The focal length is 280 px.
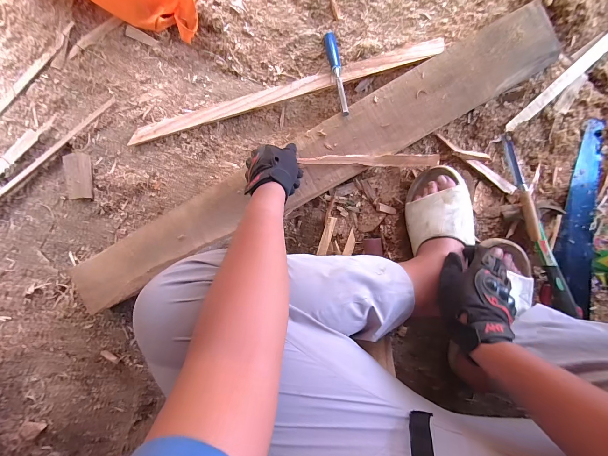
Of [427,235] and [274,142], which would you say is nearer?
[427,235]

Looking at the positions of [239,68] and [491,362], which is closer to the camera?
[491,362]

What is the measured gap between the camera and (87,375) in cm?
67.4

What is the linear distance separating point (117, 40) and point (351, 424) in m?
0.910

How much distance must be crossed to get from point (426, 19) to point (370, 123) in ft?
0.921

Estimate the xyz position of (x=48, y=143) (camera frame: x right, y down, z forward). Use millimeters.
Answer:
(-626, -208, 681)

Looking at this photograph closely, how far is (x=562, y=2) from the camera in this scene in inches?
20.59

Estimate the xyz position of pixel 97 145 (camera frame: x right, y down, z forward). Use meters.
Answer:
(-0.493, -0.198, 0.664)

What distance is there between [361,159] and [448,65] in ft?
0.781

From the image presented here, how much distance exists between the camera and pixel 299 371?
33.8cm

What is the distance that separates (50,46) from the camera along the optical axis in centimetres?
66.8

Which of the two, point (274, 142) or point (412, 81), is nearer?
point (412, 81)

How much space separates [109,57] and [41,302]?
615mm

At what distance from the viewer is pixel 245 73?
2.140 feet

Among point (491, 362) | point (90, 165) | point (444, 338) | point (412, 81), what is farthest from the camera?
point (90, 165)

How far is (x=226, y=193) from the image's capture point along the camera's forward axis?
1.877 ft

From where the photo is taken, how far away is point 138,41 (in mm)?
666

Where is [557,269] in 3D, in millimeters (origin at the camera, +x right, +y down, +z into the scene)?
(477, 78, 523)

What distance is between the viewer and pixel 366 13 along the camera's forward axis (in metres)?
0.614

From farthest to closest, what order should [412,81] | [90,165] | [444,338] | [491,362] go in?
1. [90,165]
2. [444,338]
3. [412,81]
4. [491,362]

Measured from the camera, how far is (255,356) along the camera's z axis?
0.900 feet

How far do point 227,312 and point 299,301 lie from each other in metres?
0.117

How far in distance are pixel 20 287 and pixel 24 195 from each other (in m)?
0.232
